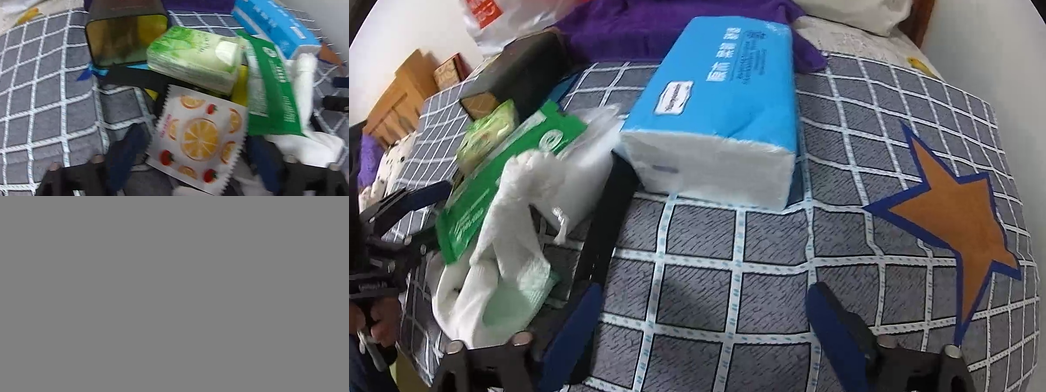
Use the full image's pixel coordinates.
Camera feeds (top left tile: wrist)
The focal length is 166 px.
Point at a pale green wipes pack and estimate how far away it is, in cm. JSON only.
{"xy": [196, 60], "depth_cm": 12.2}
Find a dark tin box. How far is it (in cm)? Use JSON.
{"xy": [123, 22], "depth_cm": 13.0}
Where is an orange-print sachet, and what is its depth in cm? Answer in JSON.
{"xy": [199, 137], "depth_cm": 10.3}
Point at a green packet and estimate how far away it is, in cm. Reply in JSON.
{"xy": [275, 94], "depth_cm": 12.1}
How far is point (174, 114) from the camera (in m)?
0.114
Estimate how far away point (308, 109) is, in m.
0.123
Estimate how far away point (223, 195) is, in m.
0.105
